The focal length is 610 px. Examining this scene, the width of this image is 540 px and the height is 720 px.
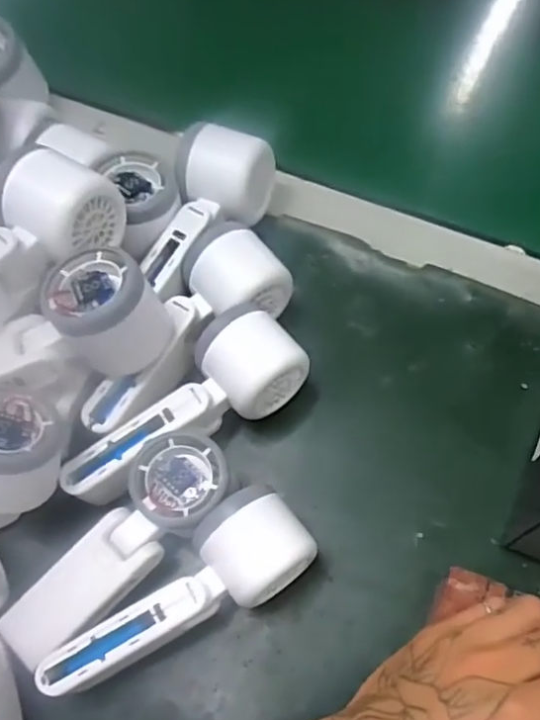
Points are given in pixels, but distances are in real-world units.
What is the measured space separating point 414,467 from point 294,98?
590 mm

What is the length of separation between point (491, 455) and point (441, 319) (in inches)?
4.09

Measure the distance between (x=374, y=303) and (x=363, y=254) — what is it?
0.127 ft

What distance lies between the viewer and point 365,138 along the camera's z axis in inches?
34.33

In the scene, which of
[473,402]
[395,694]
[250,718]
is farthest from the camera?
[473,402]

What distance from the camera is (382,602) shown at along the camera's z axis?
35.7 centimetres

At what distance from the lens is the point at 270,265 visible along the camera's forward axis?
1.422 ft

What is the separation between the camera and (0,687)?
333 millimetres

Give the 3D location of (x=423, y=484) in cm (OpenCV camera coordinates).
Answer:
(10.3, 8.3, 39.2)

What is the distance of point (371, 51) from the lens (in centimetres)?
82.8

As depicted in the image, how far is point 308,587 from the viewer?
36.7 cm

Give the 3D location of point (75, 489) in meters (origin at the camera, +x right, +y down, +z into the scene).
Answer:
(-0.116, 0.081, 0.376)

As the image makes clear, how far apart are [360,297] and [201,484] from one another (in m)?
0.19

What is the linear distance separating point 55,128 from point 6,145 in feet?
0.13

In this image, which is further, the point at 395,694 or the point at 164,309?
the point at 164,309

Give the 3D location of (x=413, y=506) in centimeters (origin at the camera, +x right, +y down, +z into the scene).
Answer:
(9.5, 9.7, 38.5)

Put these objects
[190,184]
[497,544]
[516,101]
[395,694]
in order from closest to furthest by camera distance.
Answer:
[395,694] < [497,544] < [190,184] < [516,101]

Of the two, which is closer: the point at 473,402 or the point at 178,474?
the point at 178,474

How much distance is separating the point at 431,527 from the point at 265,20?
65.5 centimetres

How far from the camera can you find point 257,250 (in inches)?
17.10

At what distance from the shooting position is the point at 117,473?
1.237 ft

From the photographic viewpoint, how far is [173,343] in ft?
1.34
